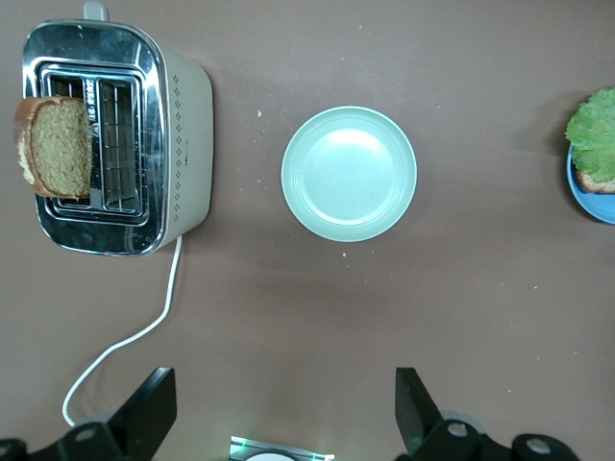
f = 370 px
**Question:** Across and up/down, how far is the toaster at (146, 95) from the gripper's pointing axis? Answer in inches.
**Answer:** You'd move 6.3 in to the left and 7.3 in up.

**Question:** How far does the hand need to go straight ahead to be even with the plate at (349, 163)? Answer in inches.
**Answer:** That'd be 16.2 in.

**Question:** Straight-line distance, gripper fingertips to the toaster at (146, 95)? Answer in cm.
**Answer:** I'd put it at 34.1 cm.

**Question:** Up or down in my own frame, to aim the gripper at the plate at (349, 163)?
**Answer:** In the gripper frame, the vertical direction toward the plate at (349, 163) is up.

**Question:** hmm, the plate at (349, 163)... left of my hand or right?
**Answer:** The answer is right.

